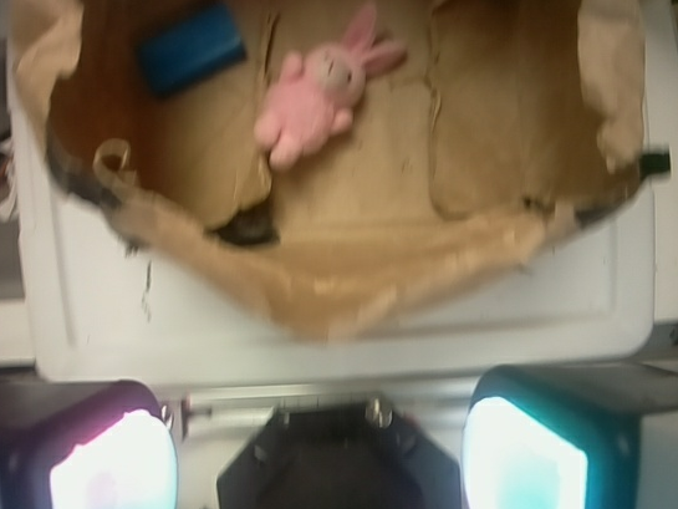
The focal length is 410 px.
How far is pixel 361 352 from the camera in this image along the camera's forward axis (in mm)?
263

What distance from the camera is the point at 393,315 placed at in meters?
0.14

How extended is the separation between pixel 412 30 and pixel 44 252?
28.2 cm

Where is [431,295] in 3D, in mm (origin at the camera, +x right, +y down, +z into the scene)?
(32, 14, 145)

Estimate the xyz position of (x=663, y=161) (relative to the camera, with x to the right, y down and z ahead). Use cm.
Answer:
(11.4, -3.3, 14.3)

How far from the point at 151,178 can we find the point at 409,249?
166 millimetres

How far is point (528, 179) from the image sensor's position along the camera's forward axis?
0.26m

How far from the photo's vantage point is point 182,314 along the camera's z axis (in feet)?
0.85

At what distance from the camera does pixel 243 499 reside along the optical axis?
0.780 ft

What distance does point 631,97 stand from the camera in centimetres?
15.3

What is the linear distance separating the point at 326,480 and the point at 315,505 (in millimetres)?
19

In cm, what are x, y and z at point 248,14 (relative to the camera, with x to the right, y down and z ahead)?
(-5.5, -14.9, 24.8)

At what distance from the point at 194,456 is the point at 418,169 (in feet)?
0.80

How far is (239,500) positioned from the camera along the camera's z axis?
238 mm

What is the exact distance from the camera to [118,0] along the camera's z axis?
0.23 metres

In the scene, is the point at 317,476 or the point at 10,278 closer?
the point at 317,476

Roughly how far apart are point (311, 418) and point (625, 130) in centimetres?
22.0

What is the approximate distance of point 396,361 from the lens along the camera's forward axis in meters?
0.26

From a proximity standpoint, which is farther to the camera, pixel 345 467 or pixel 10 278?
pixel 10 278

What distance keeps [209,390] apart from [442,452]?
0.505ft
